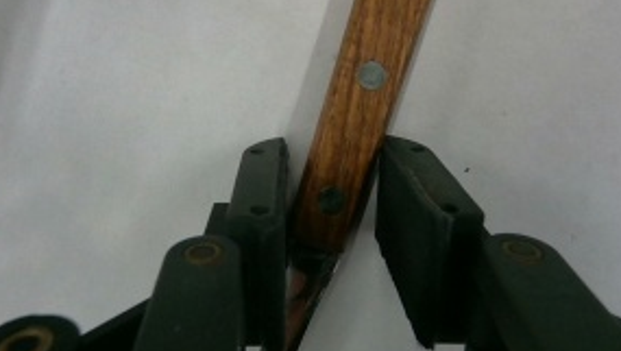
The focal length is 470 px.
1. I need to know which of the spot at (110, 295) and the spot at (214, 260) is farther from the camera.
That's the spot at (110, 295).
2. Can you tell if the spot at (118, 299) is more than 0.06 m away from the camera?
yep
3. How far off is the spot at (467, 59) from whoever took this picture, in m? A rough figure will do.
The spot at (467, 59) sits about 0.11 m away.
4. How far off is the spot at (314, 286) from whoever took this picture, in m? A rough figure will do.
It's about 0.09 m away.
